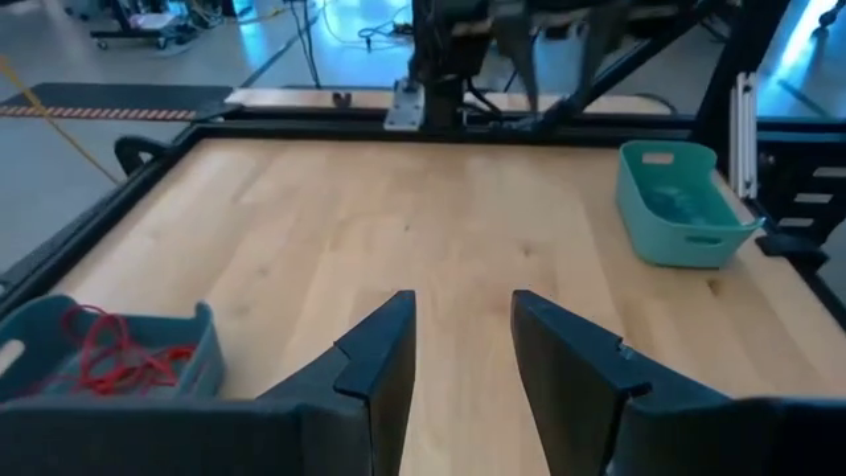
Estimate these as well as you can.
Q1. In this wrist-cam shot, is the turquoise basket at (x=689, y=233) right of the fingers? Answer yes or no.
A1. Yes

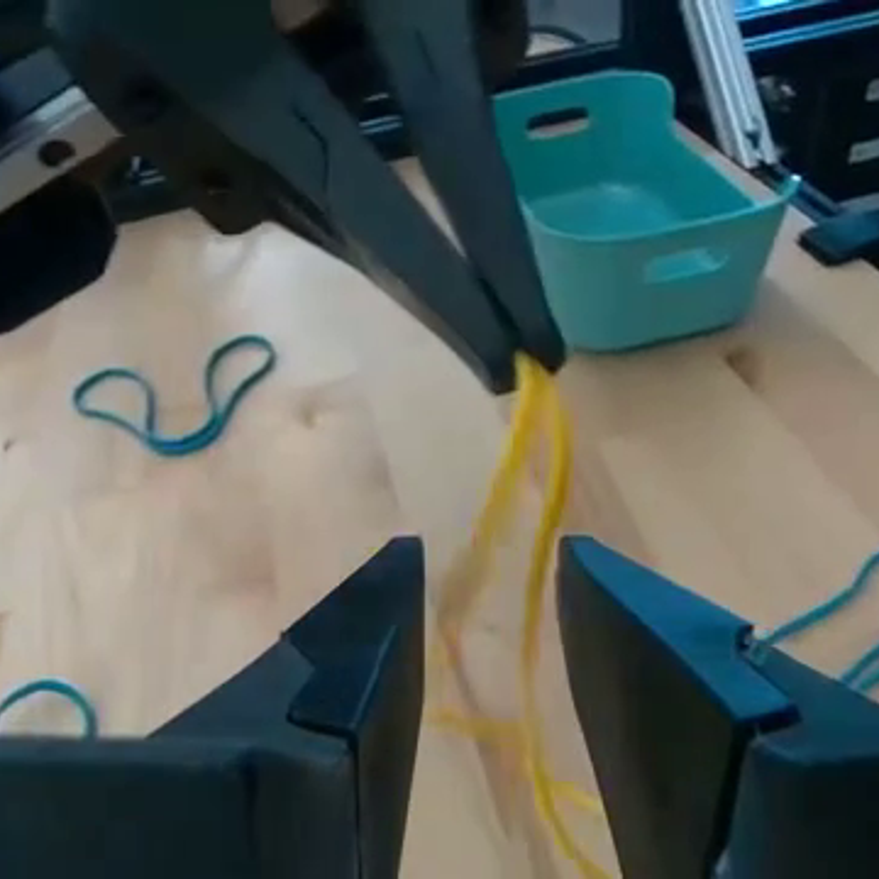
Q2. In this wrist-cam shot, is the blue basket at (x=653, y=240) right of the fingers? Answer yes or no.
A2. Yes

